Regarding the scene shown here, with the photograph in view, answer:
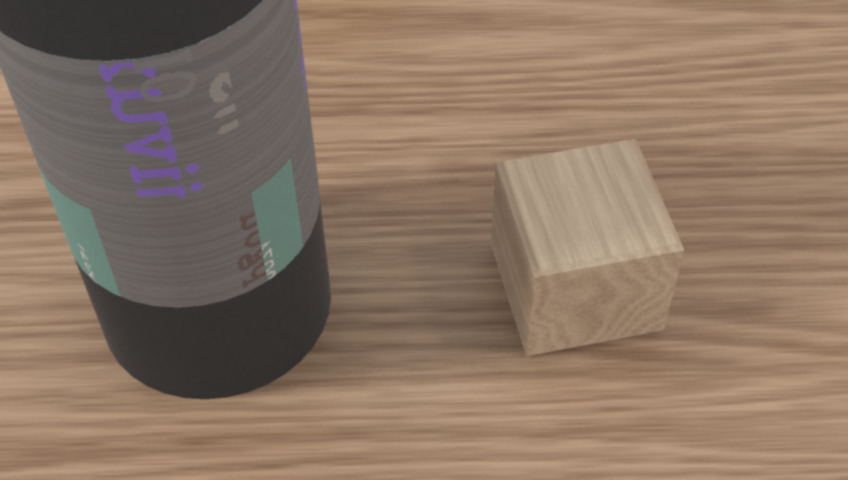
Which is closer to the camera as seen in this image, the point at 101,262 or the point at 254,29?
the point at 254,29

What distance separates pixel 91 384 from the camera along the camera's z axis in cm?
31.0

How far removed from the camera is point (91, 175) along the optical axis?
0.243 m

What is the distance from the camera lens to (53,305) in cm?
32.5

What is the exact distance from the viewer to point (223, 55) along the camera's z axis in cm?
22.5

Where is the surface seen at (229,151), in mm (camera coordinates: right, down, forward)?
(-38, -17, 243)

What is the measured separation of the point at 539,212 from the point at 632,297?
0.103ft

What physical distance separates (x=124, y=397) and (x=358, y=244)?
7.4 centimetres

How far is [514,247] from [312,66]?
11.0cm

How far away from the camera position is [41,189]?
13.77 inches

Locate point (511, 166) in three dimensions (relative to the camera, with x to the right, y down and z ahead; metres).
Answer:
(0.022, -0.018, 0.305)

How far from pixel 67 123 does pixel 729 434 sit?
170 mm

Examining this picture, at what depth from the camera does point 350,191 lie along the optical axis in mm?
348

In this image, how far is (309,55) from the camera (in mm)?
382

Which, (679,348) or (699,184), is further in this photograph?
(699,184)

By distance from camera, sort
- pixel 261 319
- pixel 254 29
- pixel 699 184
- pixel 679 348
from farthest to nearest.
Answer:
pixel 699 184, pixel 679 348, pixel 261 319, pixel 254 29

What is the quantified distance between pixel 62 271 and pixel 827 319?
0.662ft

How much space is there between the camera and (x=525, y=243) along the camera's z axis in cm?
29.1

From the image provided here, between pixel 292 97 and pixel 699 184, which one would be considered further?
pixel 699 184

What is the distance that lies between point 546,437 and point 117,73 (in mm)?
140

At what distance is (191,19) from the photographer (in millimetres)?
214

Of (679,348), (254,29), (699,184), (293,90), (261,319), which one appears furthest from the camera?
(699,184)

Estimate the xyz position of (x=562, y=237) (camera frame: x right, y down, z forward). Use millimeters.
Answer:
(33, -1, 291)
